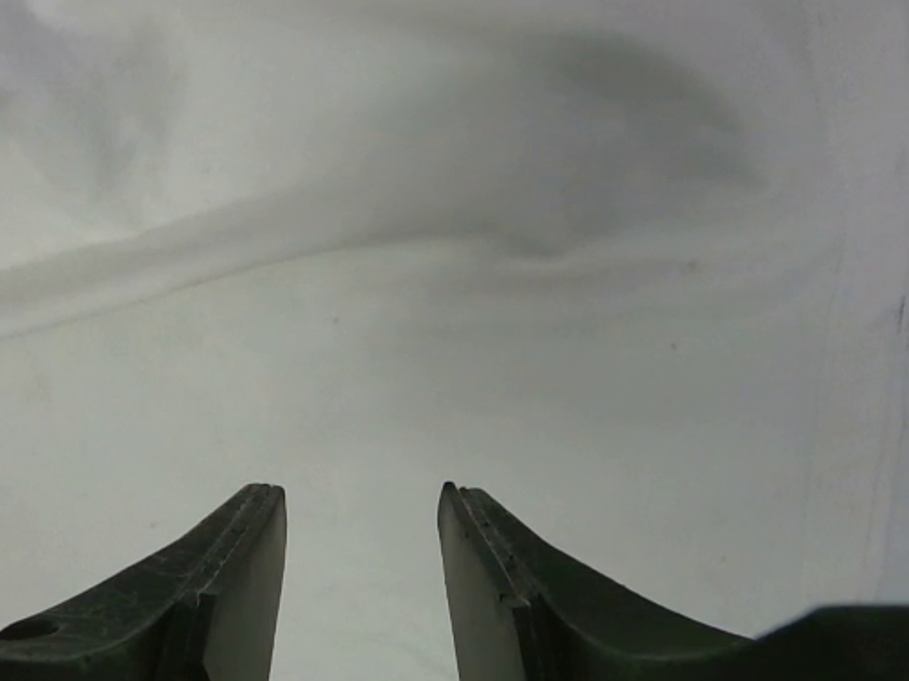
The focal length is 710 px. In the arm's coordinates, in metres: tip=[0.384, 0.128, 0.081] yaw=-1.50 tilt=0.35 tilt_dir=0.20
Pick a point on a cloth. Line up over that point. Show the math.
Cloth: at (565, 244)
Going straight down, the gripper lands at: (364, 340)
Error right in the image: about 0.055 m
Error up in the image: about 0.032 m
Image right, in the arm's axes = (cos(yaw), sin(yaw)) = (cos(-1.50), sin(-1.50)) = (0.071, -0.997)
Image up, in the arm's axes = (-sin(yaw), cos(yaw)) = (0.997, 0.071)
Move = error right * image right + error up * image up = 0.055 * (0.071, -0.997) + 0.032 * (0.997, 0.071) = (0.036, -0.053) m
Target = tip + move = (0.384, 0.128) + (0.036, -0.053) = (0.420, 0.075) m
Distance to move = sqrt(0.036^2 + (-0.053)^2) = 0.064 m
Lined up before moving (within 0.02 m)? 0.064 >= 0.02, so no
